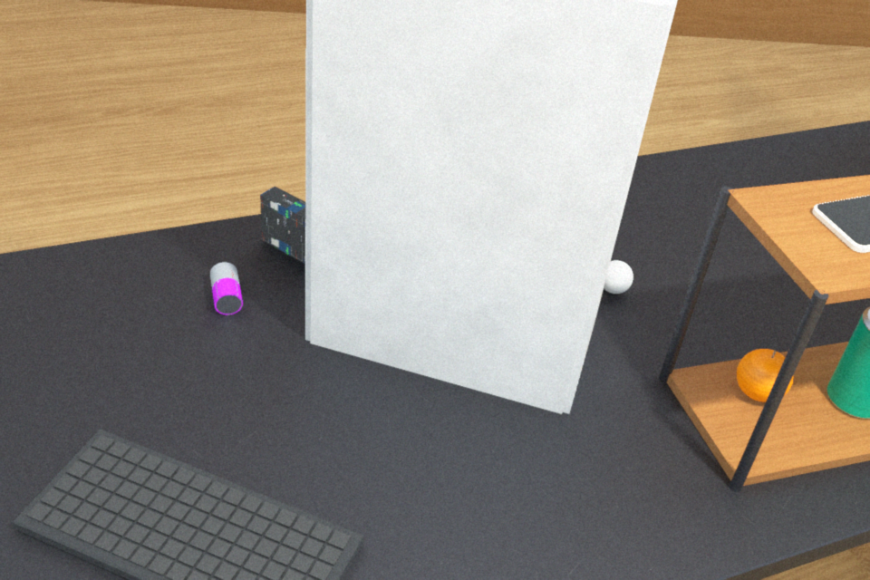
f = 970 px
### When you look at this picture and think about how far things are from the camera, which would you say is nearer, the box located at x=284, y=222 or pixel x=249, y=497?
A. pixel x=249, y=497
B. the box located at x=284, y=222
A.

### Given the battery located at x=226, y=288 and pixel x=295, y=142, return the one closer to the camera.
A. the battery located at x=226, y=288
B. pixel x=295, y=142
A.

### Please determine whether pixel x=77, y=451 is closer to the camera than the ball located at x=618, y=277.
A. Yes
B. No
A.

### Work out how far pixel x=564, y=205 is from the camera's viewpoint.
A. 0.93 m
B. 0.51 m
C. 1.69 m
A.

### what depth is pixel x=838, y=335 at
A. 0.47 m
B. 2.01 m
C. 0.77 m
D. 1.24 m
D.

### Tell me how far into the scene pixel x=708, y=362 sits, measured from the camera.
A. 1.18 m
B. 2.10 m
A.

